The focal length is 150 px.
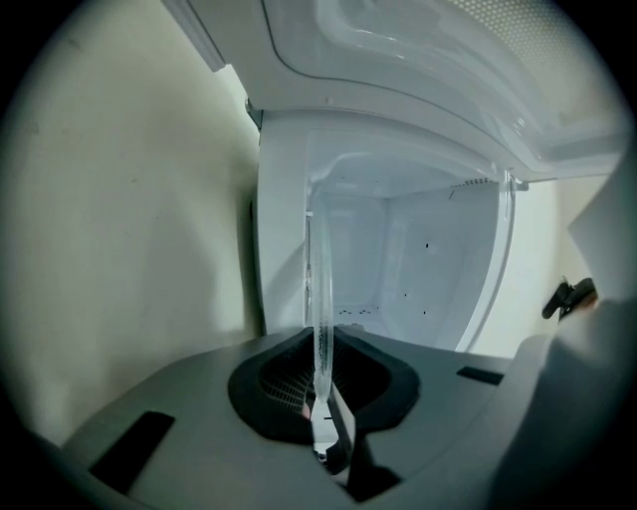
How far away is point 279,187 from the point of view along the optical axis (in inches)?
3.29

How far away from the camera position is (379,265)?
36.6 centimetres

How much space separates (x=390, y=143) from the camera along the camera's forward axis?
0.10m

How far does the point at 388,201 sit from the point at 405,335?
0.28m

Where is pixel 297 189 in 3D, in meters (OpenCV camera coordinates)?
(-0.015, -0.041, 0.090)

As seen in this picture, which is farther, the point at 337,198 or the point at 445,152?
the point at 337,198

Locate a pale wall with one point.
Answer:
[119, 229]

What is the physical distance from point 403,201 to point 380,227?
0.09 meters

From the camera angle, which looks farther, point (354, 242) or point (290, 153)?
point (354, 242)

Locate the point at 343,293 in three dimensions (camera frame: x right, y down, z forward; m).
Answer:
(0.062, 0.101, 0.381)

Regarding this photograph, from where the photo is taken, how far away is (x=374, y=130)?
77mm

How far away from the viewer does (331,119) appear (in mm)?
70

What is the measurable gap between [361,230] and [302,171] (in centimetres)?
27.9

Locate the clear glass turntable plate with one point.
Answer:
[320, 300]

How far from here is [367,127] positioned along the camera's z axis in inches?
2.94

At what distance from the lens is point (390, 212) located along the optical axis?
1.024ft

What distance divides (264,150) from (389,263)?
0.33 m

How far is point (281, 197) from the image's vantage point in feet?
0.28

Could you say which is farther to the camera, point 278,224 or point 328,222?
point 328,222
